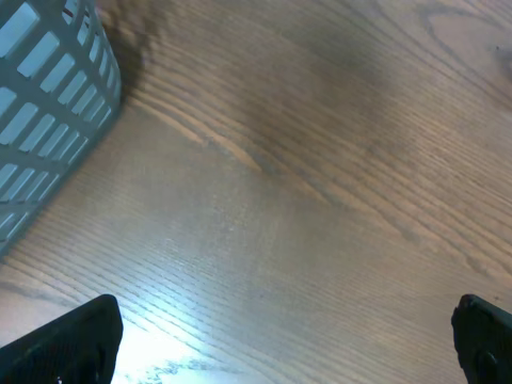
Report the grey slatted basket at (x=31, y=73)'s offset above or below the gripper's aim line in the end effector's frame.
Shift 5.1 centimeters up.

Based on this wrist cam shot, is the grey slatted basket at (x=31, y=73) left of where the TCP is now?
Yes

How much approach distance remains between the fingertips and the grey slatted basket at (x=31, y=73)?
Around 11.1 centimeters to go.

